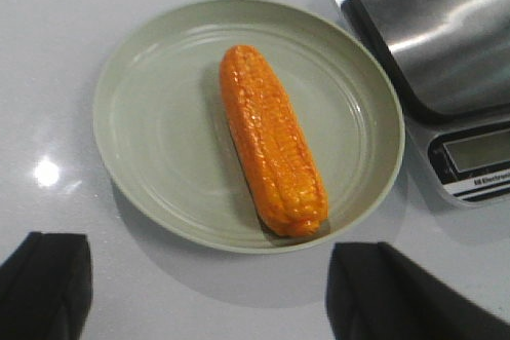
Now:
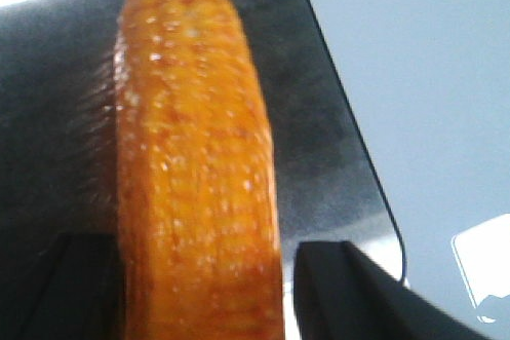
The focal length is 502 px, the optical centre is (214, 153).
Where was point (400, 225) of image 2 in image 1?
out of view
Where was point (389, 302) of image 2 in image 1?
on the gripper
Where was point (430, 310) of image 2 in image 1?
on the gripper
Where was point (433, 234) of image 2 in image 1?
out of view
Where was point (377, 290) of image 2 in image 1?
on the gripper
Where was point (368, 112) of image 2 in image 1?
out of view
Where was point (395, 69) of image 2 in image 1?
out of view
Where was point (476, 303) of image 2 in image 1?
out of view
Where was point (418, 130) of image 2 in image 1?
out of view
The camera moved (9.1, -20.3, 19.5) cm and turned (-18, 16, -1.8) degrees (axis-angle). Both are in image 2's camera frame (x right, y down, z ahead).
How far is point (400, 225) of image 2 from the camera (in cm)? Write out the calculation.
Match in image 1: out of view, so can't triangulate
Depth by eye ≈ 22.7 cm
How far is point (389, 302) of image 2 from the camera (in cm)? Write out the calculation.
Match in image 1: it moves with the camera, so can't triangulate
Depth by eye ≈ 8.4 cm
